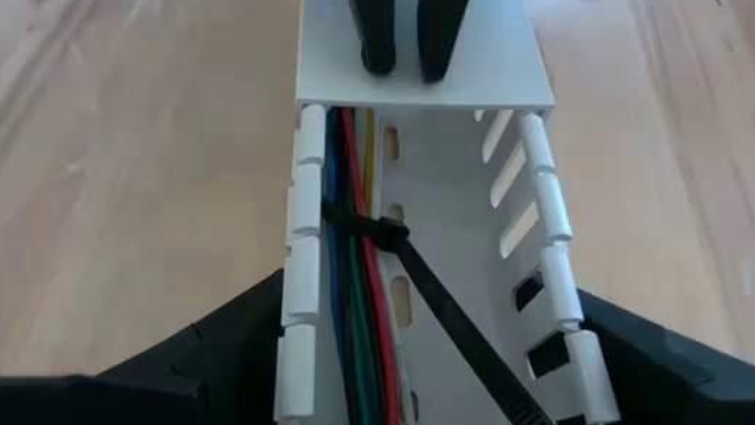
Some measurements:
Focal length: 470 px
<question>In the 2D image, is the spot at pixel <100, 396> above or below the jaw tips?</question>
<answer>below</answer>
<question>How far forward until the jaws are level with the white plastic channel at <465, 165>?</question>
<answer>~3.4 cm</answer>
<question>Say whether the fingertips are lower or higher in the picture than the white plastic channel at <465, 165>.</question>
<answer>lower</answer>
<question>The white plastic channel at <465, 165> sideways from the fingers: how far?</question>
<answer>right by 2.2 cm</answer>
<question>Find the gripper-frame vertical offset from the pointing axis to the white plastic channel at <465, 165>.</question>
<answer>up by 2.2 cm</answer>
